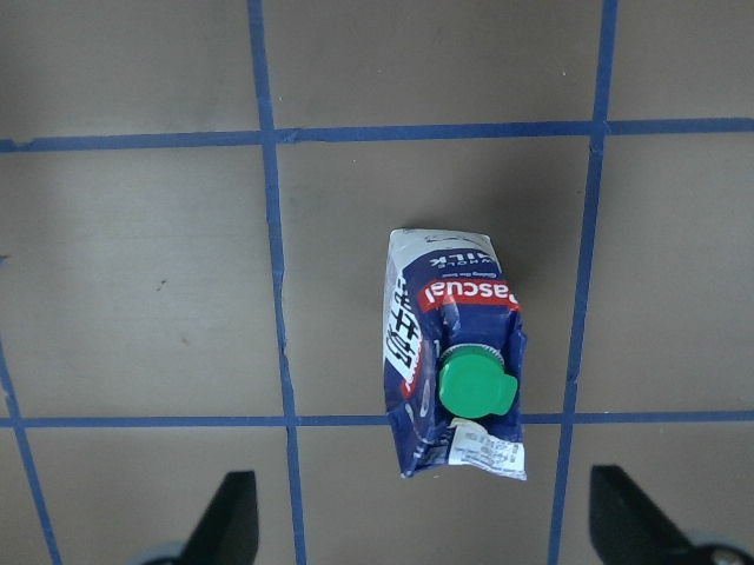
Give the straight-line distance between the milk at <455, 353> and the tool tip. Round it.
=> 9cm
